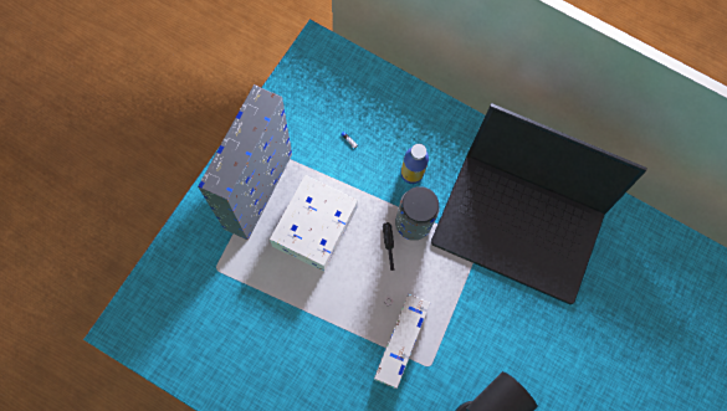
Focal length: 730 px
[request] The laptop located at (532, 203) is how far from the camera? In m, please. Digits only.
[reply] 1.54
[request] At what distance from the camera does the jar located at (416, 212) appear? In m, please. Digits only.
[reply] 1.39
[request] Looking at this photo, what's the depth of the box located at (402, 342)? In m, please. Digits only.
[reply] 1.43
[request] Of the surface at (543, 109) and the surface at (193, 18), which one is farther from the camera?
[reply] surface at (193, 18)
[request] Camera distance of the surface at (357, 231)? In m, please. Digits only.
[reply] 1.53
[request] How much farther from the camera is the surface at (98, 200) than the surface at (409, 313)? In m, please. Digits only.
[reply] 0.73
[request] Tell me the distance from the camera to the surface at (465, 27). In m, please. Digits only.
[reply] 1.56
